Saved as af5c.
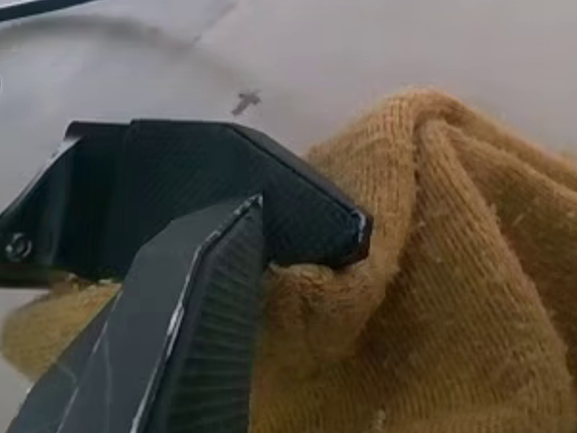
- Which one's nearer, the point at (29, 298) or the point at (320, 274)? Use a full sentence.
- The point at (29, 298) and the point at (320, 274) differ in depth, and the closer of them is the point at (320, 274).
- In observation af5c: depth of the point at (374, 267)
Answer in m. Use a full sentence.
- The distance between the lens and the point at (374, 267) is 0.104 m.
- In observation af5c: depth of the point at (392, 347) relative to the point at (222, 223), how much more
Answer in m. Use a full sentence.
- The point at (392, 347) is farther from the camera than the point at (222, 223) by 0.022 m.
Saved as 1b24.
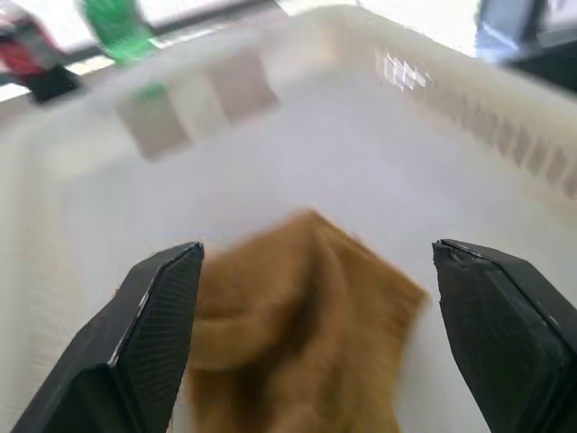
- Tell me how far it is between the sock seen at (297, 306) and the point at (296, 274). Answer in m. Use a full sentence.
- A straight line from the sock seen at (297, 306) to the point at (296, 274) would be 0.012 m long.
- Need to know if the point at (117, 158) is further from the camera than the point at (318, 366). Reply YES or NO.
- YES.
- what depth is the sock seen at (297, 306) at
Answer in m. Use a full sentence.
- In this image, the depth of the sock seen at (297, 306) is roughly 0.134 m.
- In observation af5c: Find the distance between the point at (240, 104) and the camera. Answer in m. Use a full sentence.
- The point at (240, 104) is at a depth of 0.201 m.
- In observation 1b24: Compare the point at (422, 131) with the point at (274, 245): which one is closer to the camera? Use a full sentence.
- For the point at (422, 131) versus the point at (274, 245), closer to the camera is the point at (274, 245).
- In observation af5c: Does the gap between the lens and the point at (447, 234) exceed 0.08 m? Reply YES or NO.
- YES.
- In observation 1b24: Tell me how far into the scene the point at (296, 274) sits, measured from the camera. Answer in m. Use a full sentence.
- In camera coordinates, the point at (296, 274) has a depth of 0.138 m.
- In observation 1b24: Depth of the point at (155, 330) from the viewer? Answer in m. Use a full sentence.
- The point at (155, 330) lies at roughly 0.068 m from the camera.
